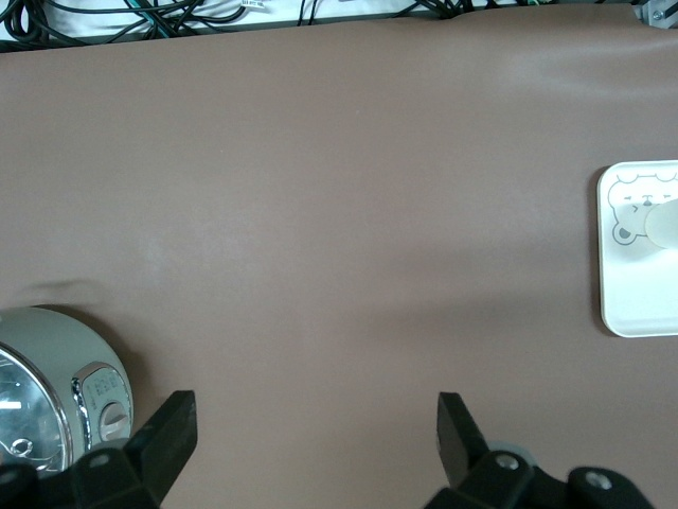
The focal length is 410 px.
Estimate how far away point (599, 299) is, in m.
0.524
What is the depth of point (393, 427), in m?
0.521
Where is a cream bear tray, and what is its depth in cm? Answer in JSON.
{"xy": [637, 191], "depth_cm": 52.0}
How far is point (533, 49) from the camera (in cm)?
51.7
